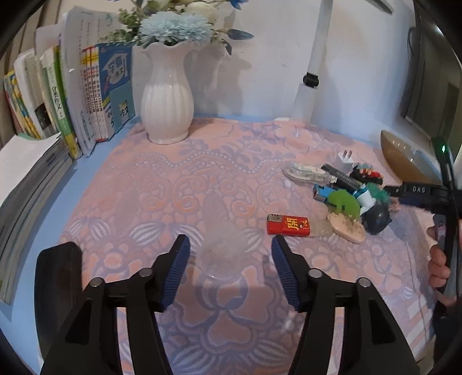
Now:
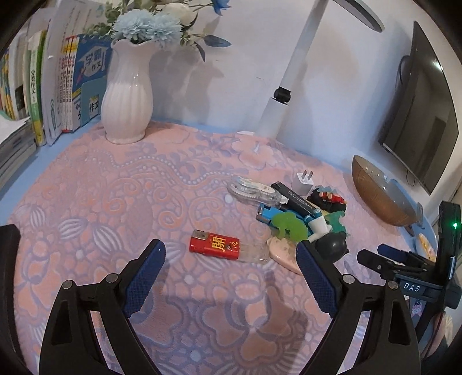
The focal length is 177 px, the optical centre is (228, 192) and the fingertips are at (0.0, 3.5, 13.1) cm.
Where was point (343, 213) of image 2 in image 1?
[381, 186]
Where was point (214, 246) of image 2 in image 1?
[289, 226]
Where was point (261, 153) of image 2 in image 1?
[301, 137]
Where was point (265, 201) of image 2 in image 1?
[318, 181]
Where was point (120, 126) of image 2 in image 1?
[166, 126]
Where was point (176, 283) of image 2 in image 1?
[264, 265]
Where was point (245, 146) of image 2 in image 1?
[286, 132]
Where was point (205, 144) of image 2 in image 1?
[250, 135]
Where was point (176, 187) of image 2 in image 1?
[239, 177]
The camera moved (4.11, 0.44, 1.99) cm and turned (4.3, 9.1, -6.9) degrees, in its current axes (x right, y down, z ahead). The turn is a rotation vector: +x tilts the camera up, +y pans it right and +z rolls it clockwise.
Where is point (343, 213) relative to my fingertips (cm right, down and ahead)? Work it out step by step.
Same point in image 1: (381, 186)
Lens distortion: too large to triangulate
Depth ≈ 23.1 cm
Right of the camera ≈ 17.6 cm
Down from the camera ≈ 3.2 cm
Offset = (right, down, depth) - fingertips = (17.6, 3.2, 23.1) - (0.0, 3.5, 13.1) = (17.6, -0.3, 10.0) cm
Would closing now pinch that exact spot? no
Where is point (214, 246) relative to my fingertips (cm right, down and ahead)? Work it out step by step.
Same point in image 1: (289, 226)
Lens distortion: too large to triangulate
Depth ≈ 15.1 cm
Right of the camera ≈ -1.3 cm
Down from the camera ≈ 4.8 cm
Offset = (right, down, depth) - fingertips = (-1.3, 4.8, 15.1) - (0.0, 3.5, 13.1) = (-1.3, 1.3, 2.0) cm
Would closing now pinch that exact spot? no
